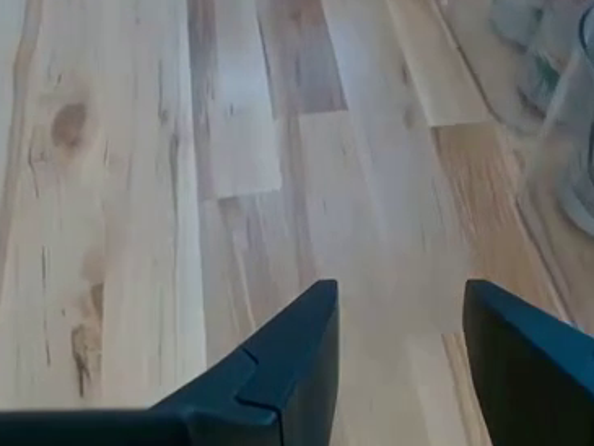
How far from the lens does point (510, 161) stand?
0.288 m

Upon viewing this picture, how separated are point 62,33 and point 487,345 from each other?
1.091ft

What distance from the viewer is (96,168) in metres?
0.288

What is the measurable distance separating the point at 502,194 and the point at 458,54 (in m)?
0.107

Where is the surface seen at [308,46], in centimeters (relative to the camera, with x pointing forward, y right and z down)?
(33.2, 0.8, -11.2)

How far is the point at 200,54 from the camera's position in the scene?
0.328 metres

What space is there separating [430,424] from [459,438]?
1.4cm

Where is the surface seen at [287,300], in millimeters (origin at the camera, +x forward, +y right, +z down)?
(251, -4, 36)

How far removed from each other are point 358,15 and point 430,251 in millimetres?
176

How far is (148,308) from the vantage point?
0.820 feet

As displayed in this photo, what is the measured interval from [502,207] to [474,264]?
0.129 feet

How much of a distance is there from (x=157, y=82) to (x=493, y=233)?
20.9 cm

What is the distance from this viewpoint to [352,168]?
11.29 inches

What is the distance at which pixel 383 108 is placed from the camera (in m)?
0.308

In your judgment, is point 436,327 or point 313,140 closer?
point 436,327

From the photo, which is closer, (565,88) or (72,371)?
(72,371)

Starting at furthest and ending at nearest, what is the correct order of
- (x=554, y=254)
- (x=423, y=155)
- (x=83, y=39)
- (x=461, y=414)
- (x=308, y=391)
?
(x=83, y=39)
(x=423, y=155)
(x=554, y=254)
(x=461, y=414)
(x=308, y=391)

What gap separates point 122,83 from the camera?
316 millimetres

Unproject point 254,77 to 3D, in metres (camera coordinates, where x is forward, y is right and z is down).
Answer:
(0.319, -0.024, -0.087)

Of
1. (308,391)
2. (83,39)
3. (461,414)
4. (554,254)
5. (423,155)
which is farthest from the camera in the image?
(83,39)

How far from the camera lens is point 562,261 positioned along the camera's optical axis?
0.258 metres

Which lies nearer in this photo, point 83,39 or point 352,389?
point 352,389

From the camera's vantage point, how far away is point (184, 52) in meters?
0.329
